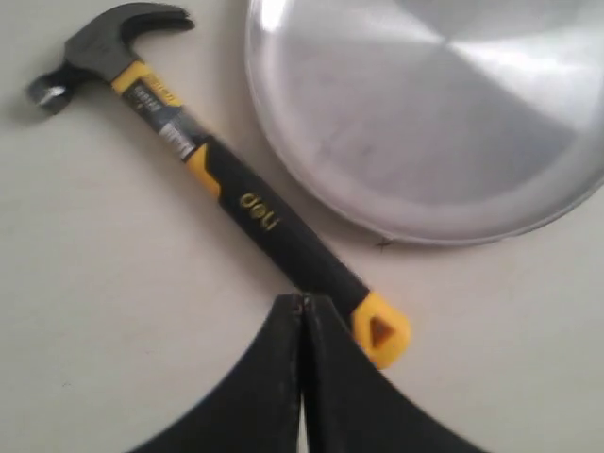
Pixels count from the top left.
My fingers vs the plate at (425, 113): how far apart, left to right (cm)? Return JSON. Count right as positive.
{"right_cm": 7.8}
Sideways, where's the handle at (237, 193) compared to the fingertips (cm)? Return JSON. Count right as positive.
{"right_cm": -3.9}
How far ahead of the fingertips is the handle at (237, 193), measured along the gripper's pointing direction (cm)? Return JSON.
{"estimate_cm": 15.6}
From the fingertips, how far forward (along the gripper axis) is the plate at (425, 113) (cm)? Return JSON.
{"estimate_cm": 19.7}
